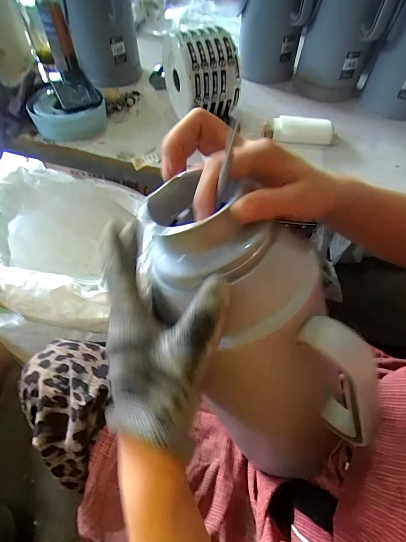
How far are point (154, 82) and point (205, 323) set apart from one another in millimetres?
838

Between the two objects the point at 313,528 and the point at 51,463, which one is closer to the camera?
the point at 313,528

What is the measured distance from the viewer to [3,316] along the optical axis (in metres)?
0.54

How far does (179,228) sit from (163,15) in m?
1.10

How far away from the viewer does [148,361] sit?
0.19 m

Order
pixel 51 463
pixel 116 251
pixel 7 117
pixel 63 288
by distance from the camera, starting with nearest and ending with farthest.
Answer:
pixel 116 251
pixel 51 463
pixel 63 288
pixel 7 117

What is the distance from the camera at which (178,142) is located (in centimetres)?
21.6

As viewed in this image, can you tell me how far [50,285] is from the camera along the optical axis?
1.554 ft

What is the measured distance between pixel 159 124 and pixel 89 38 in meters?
0.26

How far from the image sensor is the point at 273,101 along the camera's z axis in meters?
0.77

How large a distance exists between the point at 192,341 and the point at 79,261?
50.8 cm

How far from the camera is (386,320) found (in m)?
1.10

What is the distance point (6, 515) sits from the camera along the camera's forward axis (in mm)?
591

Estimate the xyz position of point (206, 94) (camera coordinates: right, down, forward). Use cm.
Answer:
(0.7, -35.6, 61.8)

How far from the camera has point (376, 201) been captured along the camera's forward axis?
1.005ft

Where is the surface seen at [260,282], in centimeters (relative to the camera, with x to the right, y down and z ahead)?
(4.0, 0.8, 20.9)

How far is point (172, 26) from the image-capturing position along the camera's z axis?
35.50 inches

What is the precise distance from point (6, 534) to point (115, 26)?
1049 millimetres

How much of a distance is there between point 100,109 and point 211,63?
24.6 cm

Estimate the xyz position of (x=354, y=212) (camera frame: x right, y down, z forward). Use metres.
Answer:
(0.145, -0.056, 0.293)

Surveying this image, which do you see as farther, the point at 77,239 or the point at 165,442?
the point at 77,239

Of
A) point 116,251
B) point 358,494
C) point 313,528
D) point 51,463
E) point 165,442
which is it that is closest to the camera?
point 165,442

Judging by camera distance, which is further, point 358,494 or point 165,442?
point 358,494
